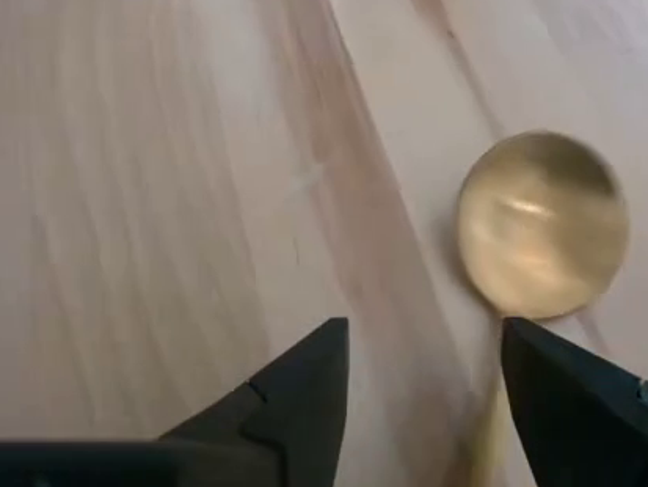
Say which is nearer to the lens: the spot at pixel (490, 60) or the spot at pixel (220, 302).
the spot at pixel (220, 302)
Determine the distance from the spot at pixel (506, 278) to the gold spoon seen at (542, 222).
1.9 cm
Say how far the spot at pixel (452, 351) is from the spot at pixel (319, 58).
10.3 cm
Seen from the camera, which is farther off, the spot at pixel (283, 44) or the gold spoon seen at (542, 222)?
the spot at pixel (283, 44)
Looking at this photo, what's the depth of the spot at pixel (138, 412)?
11.1 cm
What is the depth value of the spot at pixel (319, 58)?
16.9 cm
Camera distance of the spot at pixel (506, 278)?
13.5 cm
